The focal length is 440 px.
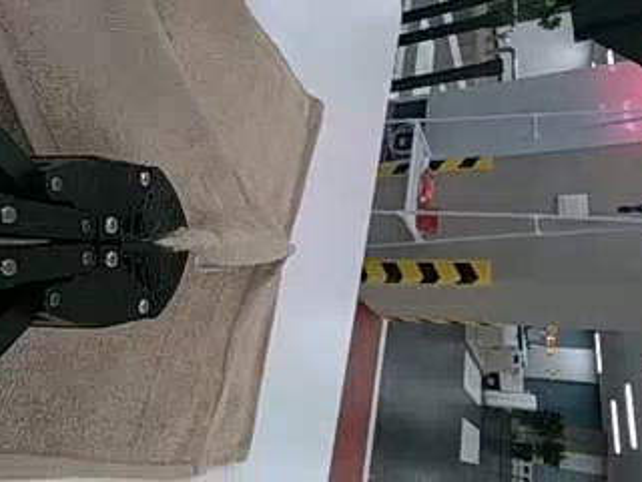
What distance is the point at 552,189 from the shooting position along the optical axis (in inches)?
81.89

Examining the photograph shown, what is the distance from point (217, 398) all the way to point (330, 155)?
0.292m

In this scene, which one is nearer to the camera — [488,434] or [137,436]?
[137,436]

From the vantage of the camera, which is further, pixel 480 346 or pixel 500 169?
pixel 480 346

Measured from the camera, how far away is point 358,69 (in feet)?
1.870

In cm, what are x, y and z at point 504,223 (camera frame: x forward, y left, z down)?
(207.5, -88.8, -8.3)

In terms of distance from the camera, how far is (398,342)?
3.517 m

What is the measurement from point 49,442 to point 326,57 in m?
0.437

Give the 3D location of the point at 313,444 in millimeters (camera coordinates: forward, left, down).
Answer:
(439, 7, 206)

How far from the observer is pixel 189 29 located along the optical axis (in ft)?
0.986

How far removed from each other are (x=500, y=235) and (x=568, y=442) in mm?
13839

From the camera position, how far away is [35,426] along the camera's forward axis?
0.678 ft

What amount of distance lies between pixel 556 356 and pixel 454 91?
1342.8cm

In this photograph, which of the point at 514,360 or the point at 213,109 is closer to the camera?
the point at 213,109

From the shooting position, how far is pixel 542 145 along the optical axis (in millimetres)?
2222

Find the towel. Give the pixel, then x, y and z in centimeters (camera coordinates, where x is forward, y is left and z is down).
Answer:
(91, 392), at (23.1, 12.0, 7.9)

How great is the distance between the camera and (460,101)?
2.580 meters

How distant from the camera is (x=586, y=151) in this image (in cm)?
210.1
